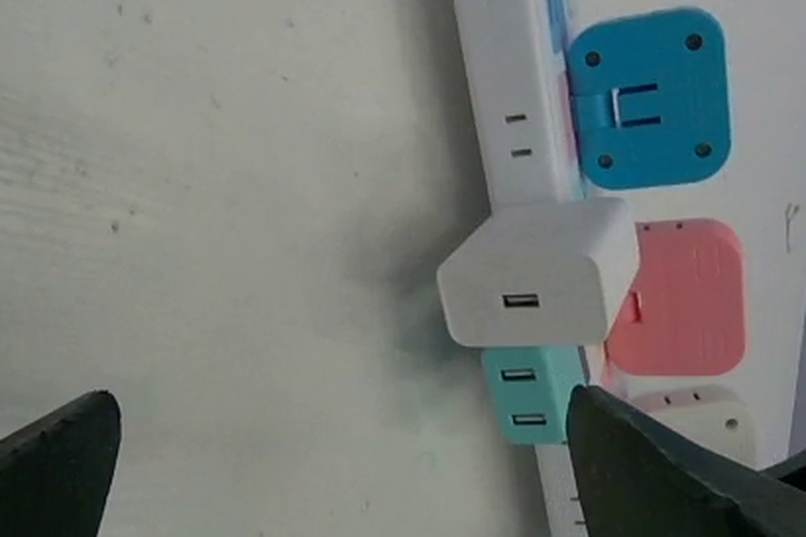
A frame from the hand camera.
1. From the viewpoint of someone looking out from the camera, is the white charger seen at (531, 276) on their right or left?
right
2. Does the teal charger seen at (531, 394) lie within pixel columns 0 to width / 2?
no
